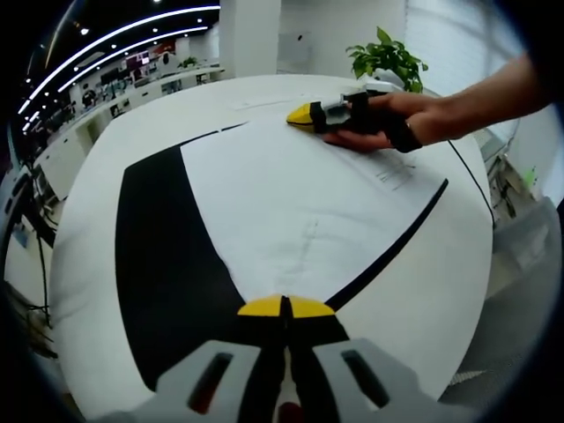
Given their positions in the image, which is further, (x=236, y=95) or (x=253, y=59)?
(x=253, y=59)

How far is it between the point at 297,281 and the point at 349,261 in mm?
46

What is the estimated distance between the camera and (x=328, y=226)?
162 millimetres

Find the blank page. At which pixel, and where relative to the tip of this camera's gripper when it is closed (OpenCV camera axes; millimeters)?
[300, 195], offset (13, -75, 72)

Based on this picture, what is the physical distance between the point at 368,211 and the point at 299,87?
2.131ft

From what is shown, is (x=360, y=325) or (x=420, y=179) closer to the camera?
(x=360, y=325)

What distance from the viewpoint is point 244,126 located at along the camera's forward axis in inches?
11.77

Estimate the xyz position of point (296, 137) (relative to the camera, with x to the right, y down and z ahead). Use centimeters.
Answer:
(1.9, -11.2, 26.9)

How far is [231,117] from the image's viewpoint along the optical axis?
34.7cm

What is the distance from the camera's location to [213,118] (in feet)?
1.14

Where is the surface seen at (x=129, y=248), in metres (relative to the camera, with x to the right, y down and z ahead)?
(-0.157, 0.037, 0.137)

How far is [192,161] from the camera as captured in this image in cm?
23.0

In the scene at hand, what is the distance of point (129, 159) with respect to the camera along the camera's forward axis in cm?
24.8

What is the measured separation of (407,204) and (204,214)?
0.22 meters

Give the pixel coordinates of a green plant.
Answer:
(387, 59)

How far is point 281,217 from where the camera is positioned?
168 millimetres

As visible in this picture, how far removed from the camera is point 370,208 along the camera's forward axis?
0.18 m

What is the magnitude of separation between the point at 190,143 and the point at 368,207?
280mm

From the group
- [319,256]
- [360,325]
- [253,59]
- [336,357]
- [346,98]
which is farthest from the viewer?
[253,59]
